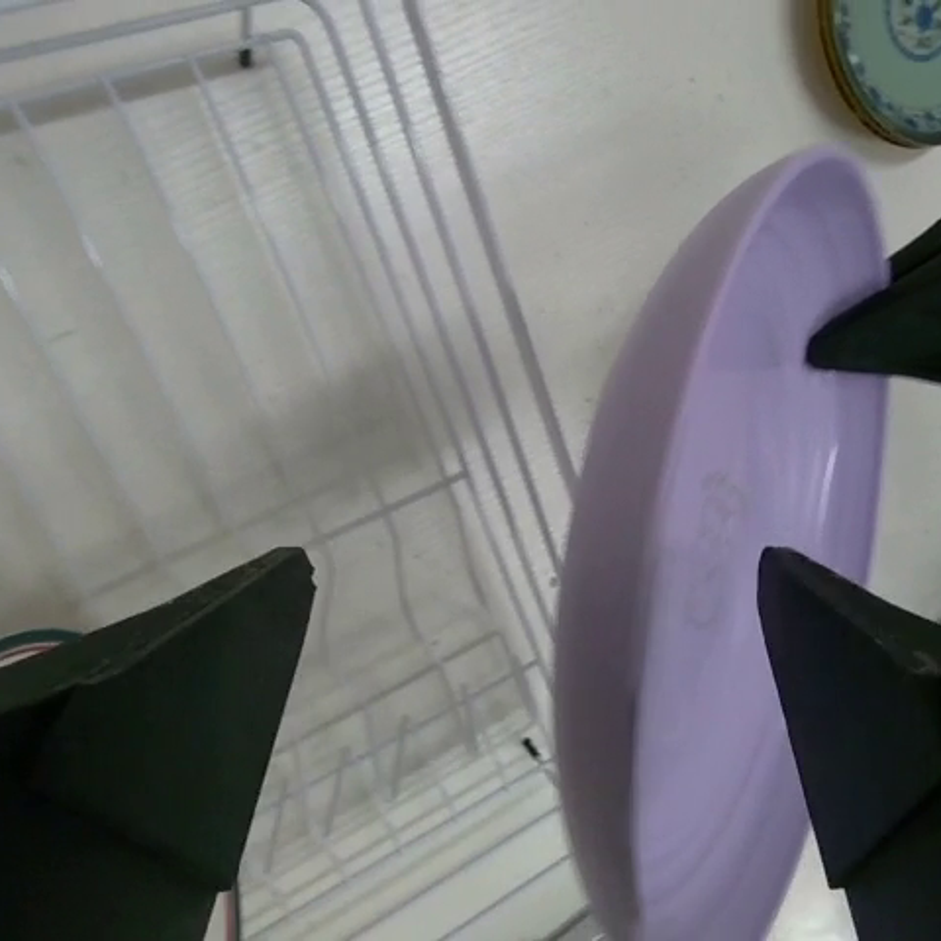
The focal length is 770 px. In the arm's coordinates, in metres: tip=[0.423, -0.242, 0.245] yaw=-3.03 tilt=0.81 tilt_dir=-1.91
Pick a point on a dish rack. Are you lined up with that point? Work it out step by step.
Dish rack: pixel (228, 332)
Going straight down, the gripper lands at: (528, 564)
Gap right in the picture ≈ -0.045 m
Gap up in the picture ≈ 0.047 m
Picture right, in the arm's axes = (cos(yaw), sin(yaw)) = (cos(-3.03), sin(-3.03)) = (-0.994, -0.111)
Picture up, in the arm's axes = (-sin(yaw), cos(yaw)) = (0.111, -0.994)
Move = gap right × picture right + gap up × picture up = -0.045 × (-0.994, -0.111) + 0.047 × (0.111, -0.994) = (0.050, -0.042) m
Goal = tip + move = (0.423, -0.242) + (0.050, -0.042) = (0.473, -0.284) m
Length of the move = √(0.050² + (-0.042)²) = 0.065 m
Lined up (within 0.02 m)? 0.065 ≥ 0.02, so no
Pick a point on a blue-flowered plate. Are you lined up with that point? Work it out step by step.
Blue-flowered plate: pixel (926, 69)
Going straight down, the gripper lands at: (528, 564)
Gap right in the picture ≈ 0.330 m
Gap up in the picture ≈ 0.193 m
Picture right, in the arm's axes = (cos(yaw), sin(yaw)) = (cos(-3.03), sin(-3.03)) = (-0.994, -0.111)
Picture up, in the arm's axes = (-sin(yaw), cos(yaw)) = (0.111, -0.994)
Move = gap right × picture right + gap up × picture up = 0.330 × (-0.994, -0.111) + 0.193 × (0.111, -0.994) = (-0.307, -0.228) m
Goal = tip + move = (0.423, -0.242) + (-0.307, -0.228) = (0.116, -0.470) m
Length of the move = √((-0.307)² + (-0.228)²) = 0.382 m
Lined up (within 0.02 m)? 0.382 ≥ 0.02, so no
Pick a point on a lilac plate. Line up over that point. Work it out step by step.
Lilac plate: pixel (730, 449)
Going straight down, the gripper lands at: (528, 564)
Gap right in the picture ≈ 0.076 m
Gap up in the picture ≈ 0.013 m
Picture right, in the arm's axes = (cos(yaw), sin(yaw)) = (cos(-3.03), sin(-3.03)) = (-0.994, -0.111)
Picture up, in the arm's axes = (-sin(yaw), cos(yaw)) = (0.111, -0.994)
Move = gap right × picture right + gap up × picture up = 0.076 × (-0.994, -0.111) + 0.013 × (0.111, -0.994) = (-0.074, -0.021) m
Goal = tip + move = (0.423, -0.242) + (-0.074, -0.021) = (0.349, -0.263) m
Length of the move = √((-0.074)² + (-0.021)²) = 0.077 m
Lined up already (within 0.02 m)? 0.077 ≥ 0.02, so no
